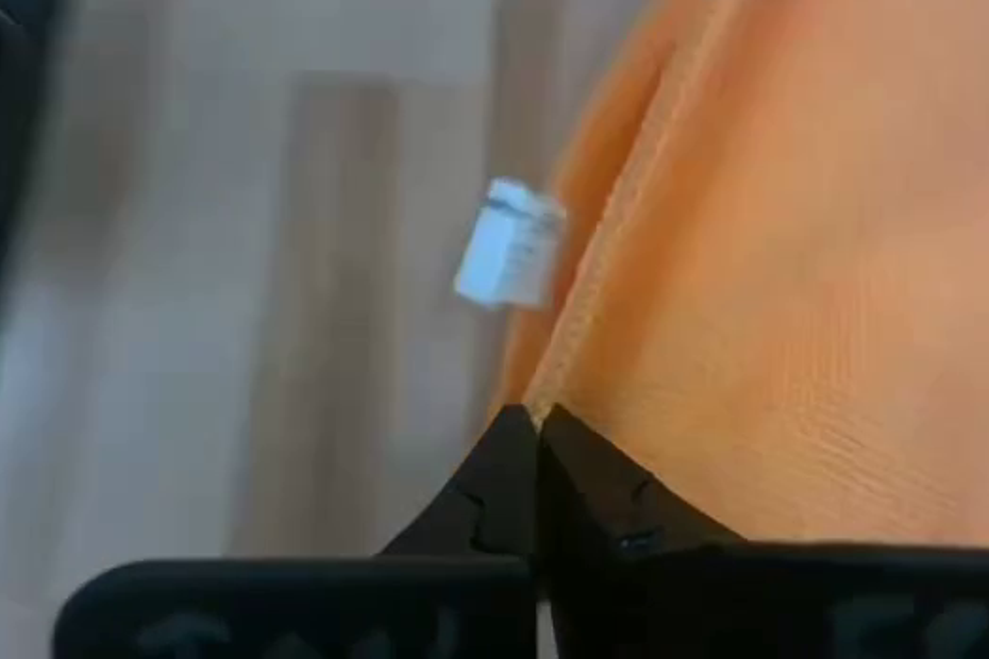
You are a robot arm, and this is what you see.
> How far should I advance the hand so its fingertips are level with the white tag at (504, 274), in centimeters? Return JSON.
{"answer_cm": 2.2}
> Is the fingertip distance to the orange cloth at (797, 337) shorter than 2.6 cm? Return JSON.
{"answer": false}
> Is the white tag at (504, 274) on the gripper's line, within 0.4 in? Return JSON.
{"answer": false}
